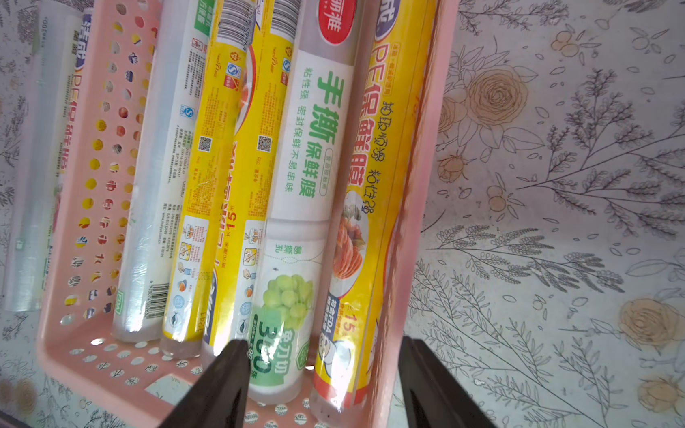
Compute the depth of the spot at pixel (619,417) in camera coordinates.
18.8 cm

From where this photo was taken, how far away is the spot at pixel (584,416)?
19.2 cm

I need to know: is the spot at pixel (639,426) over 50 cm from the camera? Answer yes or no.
no

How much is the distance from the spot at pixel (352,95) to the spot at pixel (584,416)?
25.1 cm

